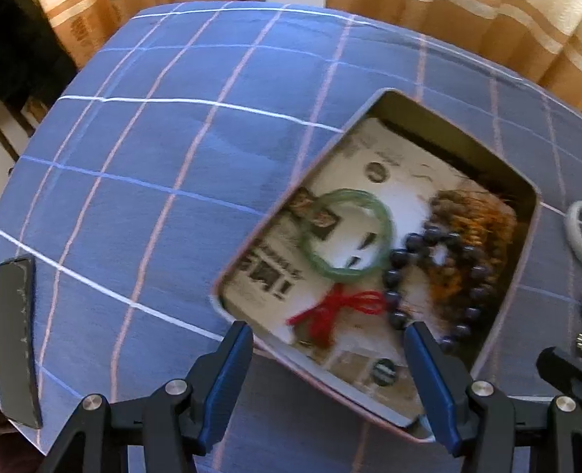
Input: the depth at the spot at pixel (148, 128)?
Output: 25.2 centimeters
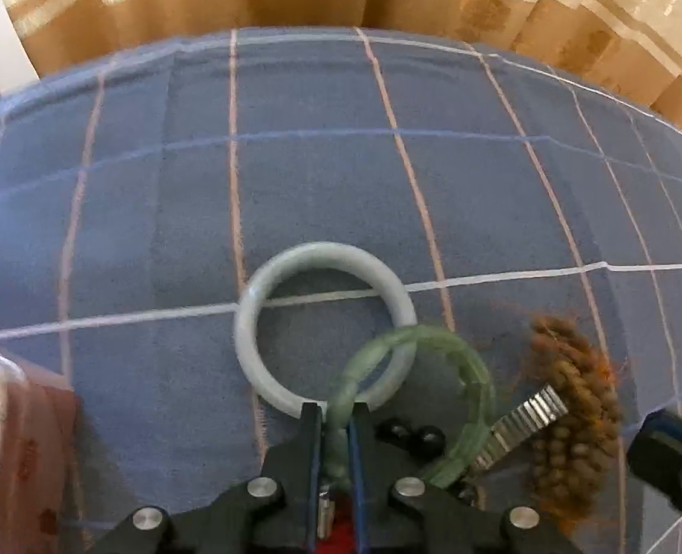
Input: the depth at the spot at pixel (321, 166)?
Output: 18.1 centimeters
